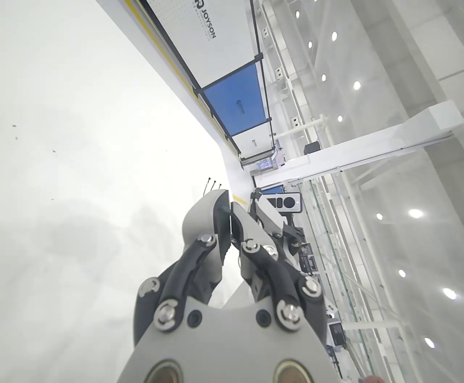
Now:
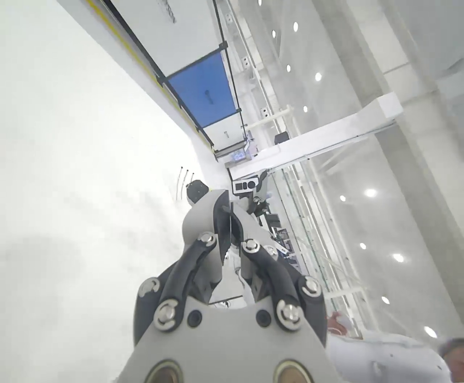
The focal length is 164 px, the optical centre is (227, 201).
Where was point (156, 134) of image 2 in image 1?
[188, 142]
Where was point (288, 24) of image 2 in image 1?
[326, 34]
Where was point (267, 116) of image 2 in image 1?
[297, 126]
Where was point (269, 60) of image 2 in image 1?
[303, 70]
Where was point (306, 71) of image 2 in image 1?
[343, 80]
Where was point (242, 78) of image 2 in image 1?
[274, 88]
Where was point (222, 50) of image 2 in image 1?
[257, 62]
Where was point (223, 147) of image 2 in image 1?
[250, 155]
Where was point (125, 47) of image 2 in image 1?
[166, 61]
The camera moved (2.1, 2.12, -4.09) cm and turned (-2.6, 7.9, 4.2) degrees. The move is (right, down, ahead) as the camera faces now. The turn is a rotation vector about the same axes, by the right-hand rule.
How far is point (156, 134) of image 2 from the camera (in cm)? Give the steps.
Same point in image 1: (188, 142)
Lens distortion: small
Without the rotation = (188, 142) rotated by (2.6, -7.9, -4.2) degrees = (157, 135)
Disparity in x = 157 − 156 = 1 px, too small to triangulate
Depth ≈ 48.2 cm
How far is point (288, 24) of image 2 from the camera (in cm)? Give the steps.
Same point in image 1: (326, 34)
Lens distortion: too large to triangulate
Depth ≈ 374.8 cm
